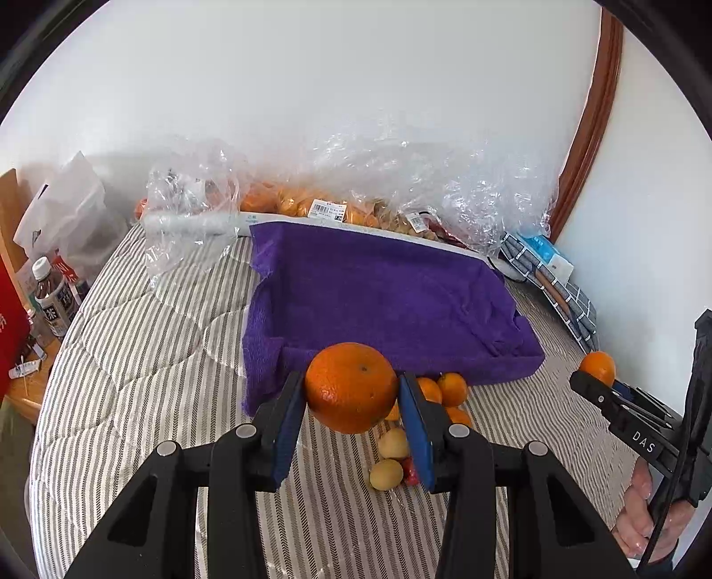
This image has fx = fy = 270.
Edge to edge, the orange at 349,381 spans 40 millimeters.
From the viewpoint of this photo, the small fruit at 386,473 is 170 millimeters away.
